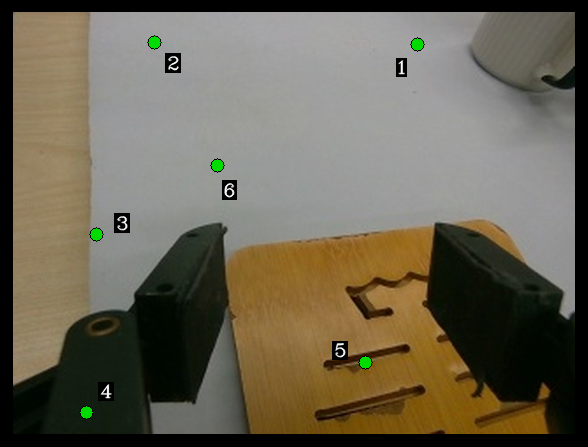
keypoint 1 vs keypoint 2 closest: keypoint 2
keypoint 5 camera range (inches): 5.6
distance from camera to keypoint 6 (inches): 7.8
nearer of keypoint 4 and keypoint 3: keypoint 4
